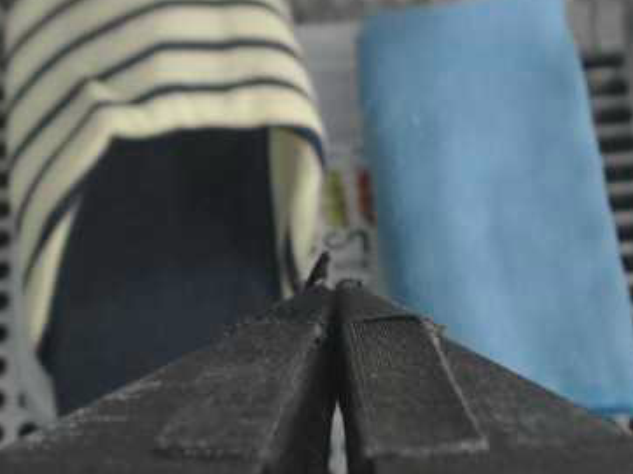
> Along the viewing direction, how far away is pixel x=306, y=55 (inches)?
I'd say 17.2in.
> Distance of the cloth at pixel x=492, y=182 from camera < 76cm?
yep
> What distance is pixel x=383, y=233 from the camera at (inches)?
I'd say 15.6in.
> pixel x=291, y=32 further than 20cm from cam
yep
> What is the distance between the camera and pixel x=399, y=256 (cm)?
Around 38.7cm.
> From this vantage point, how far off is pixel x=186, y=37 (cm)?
Roughly 38.9cm.
